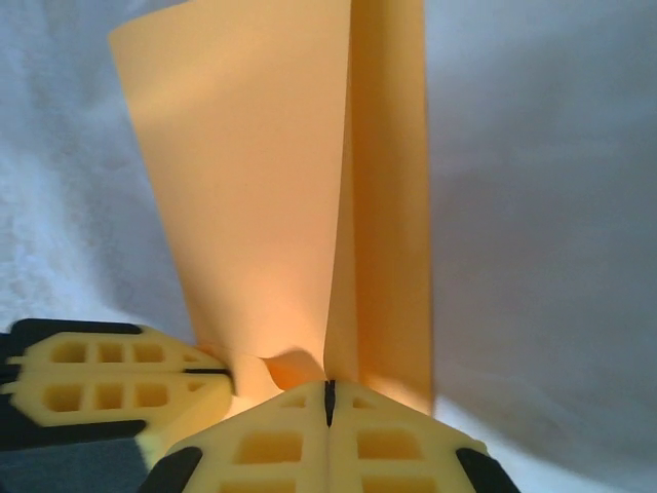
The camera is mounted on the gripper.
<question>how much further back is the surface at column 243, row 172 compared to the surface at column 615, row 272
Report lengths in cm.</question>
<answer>4.7 centimetres</answer>
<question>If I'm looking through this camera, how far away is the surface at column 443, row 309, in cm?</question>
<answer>8.6 centimetres</answer>
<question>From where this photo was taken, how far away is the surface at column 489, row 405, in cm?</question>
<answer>8.6 centimetres</answer>
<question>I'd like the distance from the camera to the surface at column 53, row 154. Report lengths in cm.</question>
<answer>19.4 centimetres</answer>
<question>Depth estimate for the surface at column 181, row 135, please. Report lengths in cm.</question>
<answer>12.5 centimetres</answer>
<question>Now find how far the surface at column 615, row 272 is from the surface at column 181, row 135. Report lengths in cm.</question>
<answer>11.7 centimetres</answer>
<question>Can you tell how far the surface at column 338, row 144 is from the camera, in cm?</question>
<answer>9.0 centimetres</answer>
